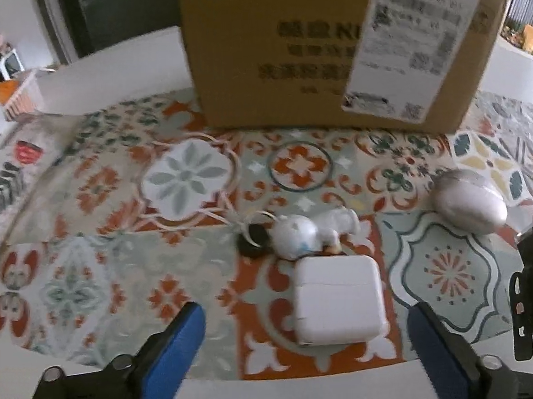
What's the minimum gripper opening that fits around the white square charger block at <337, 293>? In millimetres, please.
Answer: 44 millimetres
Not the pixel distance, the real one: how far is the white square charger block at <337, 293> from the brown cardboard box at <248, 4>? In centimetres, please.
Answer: 17.8 centimetres
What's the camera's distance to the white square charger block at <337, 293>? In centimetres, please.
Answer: 13.4 centimetres
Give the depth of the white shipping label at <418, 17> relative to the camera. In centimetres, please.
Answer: 13.5 centimetres
